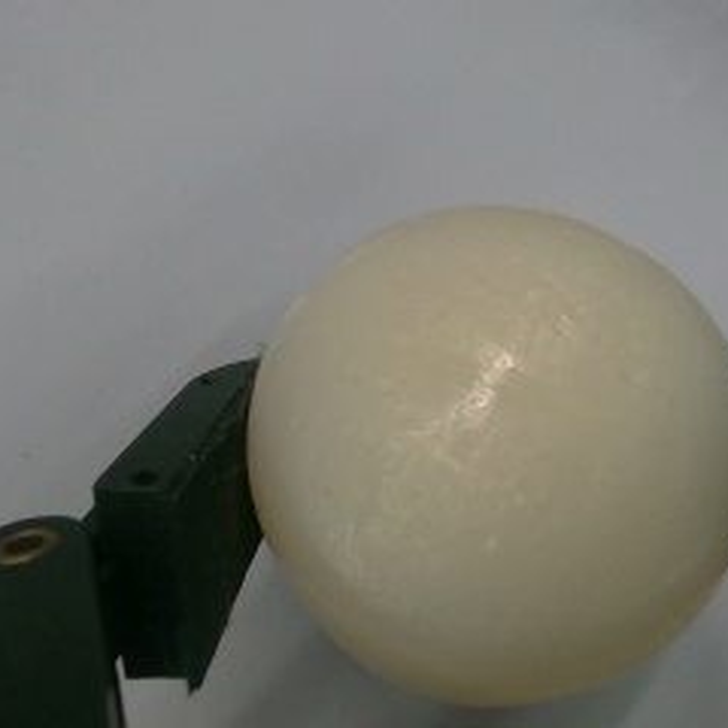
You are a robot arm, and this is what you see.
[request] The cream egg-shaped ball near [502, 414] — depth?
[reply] 7.1 cm.
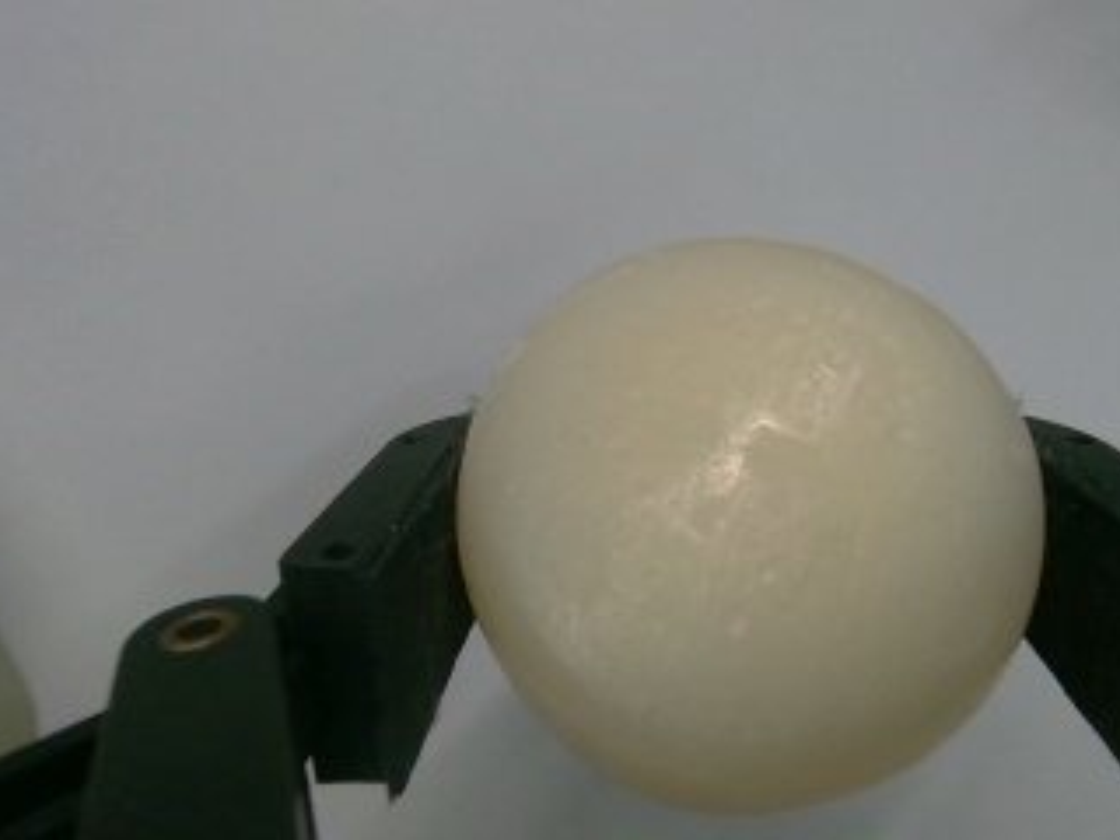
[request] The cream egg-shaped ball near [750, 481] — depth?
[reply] 7.1 cm.
